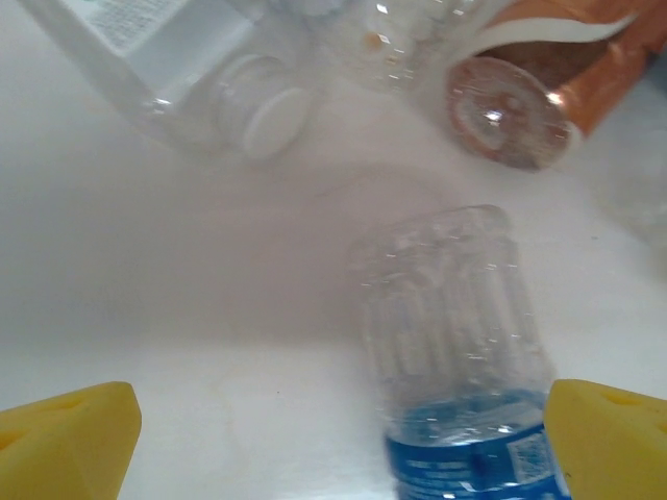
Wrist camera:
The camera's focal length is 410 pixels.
Query: side-to-side offset of the blue label at (513, 468) from fingertips
In cm, please. Answer in JSON. Count right as positive.
Result: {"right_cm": 5.2}
Query: How far must the end effector move forward until its tips are level with the white label at (123, 23)? In cm, please. Answer in JSON.
Result: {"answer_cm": 11.8}
Query: Relative to my gripper, is the white label at (123, 23) on the left or the right? Answer in JSON.
Result: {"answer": "left"}
